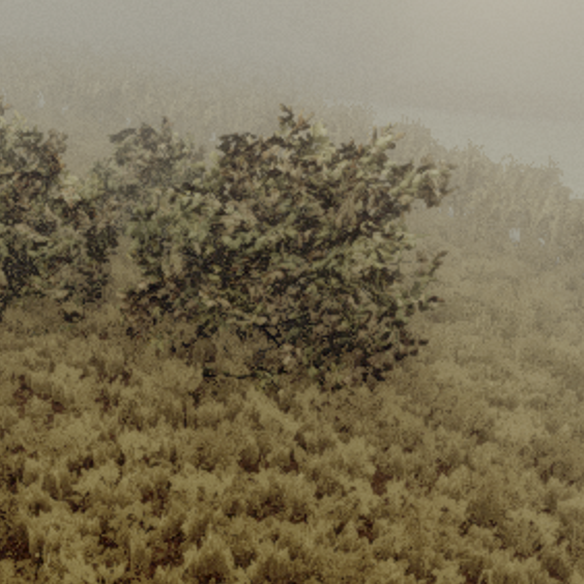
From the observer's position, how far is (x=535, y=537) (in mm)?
7159

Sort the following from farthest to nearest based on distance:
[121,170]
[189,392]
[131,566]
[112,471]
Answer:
[121,170], [189,392], [112,471], [131,566]

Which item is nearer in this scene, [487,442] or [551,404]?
[487,442]

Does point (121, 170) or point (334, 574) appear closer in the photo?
point (334, 574)

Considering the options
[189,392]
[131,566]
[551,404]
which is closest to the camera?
[131,566]

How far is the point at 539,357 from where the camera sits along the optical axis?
10.8 metres

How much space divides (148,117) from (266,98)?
5930mm

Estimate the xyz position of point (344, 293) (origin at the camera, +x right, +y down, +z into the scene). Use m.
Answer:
(0.61, -0.01, 8.71)

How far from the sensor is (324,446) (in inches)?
321

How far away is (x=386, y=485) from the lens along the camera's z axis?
735cm

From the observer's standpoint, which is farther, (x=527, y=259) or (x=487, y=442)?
(x=527, y=259)

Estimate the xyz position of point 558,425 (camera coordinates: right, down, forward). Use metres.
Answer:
(3.39, 1.73, 9.43)

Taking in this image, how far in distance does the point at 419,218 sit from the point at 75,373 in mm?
10890

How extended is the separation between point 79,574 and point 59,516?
36.3 inches

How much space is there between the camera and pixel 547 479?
828cm

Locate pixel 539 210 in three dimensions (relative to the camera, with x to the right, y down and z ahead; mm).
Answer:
(5958, -2078, 17585)

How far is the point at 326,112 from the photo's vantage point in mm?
30197

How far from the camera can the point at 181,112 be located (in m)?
25.6

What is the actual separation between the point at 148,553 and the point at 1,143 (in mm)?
7288

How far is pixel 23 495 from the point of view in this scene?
5.98 metres

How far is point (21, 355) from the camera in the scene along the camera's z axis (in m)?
8.13

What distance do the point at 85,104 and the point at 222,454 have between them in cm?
2159
